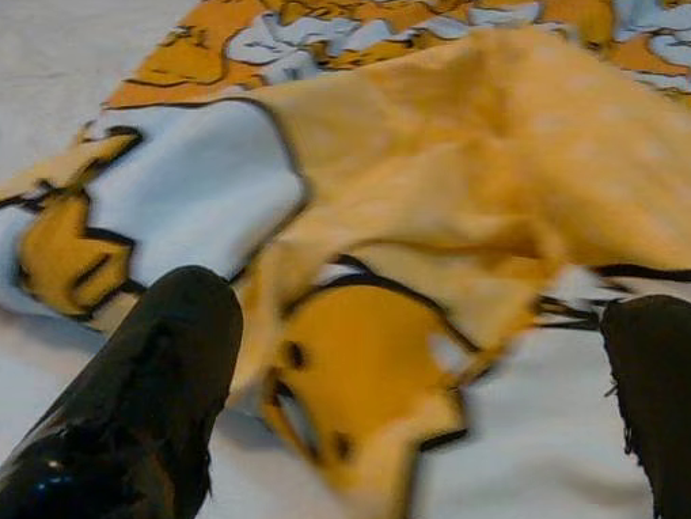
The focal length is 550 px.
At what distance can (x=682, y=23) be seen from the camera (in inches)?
27.50

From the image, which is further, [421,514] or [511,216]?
[511,216]

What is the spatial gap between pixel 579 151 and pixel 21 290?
279mm

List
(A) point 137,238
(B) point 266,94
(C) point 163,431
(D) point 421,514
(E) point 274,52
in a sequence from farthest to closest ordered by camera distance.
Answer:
(E) point 274,52 > (B) point 266,94 > (A) point 137,238 > (D) point 421,514 > (C) point 163,431

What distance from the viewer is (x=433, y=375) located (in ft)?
0.703

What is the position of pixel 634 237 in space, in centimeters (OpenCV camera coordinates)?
(12.9, -1.0, 23.8)

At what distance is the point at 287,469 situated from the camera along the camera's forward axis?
0.792ft

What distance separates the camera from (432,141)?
36.4 cm

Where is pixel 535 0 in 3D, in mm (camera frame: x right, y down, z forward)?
(279, -379, 788)

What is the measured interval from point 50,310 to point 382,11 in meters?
0.631

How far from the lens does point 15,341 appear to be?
30.9 centimetres

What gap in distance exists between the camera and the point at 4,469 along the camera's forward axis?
0.059 metres

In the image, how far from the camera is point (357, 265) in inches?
9.23

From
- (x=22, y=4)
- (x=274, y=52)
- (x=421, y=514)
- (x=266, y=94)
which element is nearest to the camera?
(x=421, y=514)

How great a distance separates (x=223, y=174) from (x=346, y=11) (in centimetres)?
57.3

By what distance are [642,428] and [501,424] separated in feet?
0.331

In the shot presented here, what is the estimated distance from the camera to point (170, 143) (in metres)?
0.282

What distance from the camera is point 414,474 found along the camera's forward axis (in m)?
0.180

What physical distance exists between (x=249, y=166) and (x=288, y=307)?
0.318 ft

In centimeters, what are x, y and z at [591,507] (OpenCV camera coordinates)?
(7.8, 7.9, 17.0)

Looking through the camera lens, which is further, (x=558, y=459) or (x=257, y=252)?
(x=257, y=252)

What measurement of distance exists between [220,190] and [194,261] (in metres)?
0.050

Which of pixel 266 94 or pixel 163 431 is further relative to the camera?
pixel 266 94
